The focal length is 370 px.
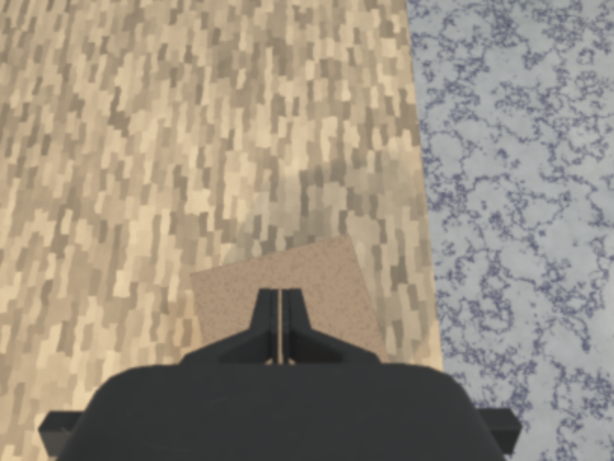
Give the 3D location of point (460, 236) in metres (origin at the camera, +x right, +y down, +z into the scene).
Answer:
(0.571, 0.028, 1.456)

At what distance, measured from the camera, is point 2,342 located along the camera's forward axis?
0.407 m

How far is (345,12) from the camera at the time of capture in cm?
58.0

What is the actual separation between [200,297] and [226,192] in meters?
0.172

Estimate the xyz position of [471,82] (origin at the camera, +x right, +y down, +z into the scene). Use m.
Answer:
(0.689, -0.623, 1.686)

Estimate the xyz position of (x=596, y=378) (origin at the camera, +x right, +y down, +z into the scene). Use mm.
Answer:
(969, 504, 1308)

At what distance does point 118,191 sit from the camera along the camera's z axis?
47.4cm

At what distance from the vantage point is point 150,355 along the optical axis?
410 mm

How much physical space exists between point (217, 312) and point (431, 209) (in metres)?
1.283

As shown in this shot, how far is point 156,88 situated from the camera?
52.7 centimetres

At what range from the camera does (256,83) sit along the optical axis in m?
0.535

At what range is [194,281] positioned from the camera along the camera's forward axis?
0.353 m

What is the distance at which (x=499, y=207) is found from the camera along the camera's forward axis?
4.922 ft

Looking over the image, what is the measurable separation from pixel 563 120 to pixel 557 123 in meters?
0.030

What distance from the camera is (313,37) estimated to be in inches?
22.20
